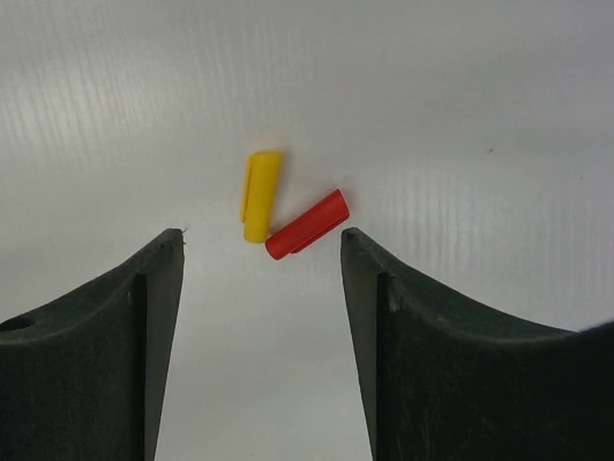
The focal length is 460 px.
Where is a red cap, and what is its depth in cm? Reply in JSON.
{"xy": [330, 212], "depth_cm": 19.6}
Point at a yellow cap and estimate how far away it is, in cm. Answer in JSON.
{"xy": [263, 165], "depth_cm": 19.2}
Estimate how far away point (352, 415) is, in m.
0.234
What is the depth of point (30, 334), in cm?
6.6
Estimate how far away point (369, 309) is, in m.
0.108
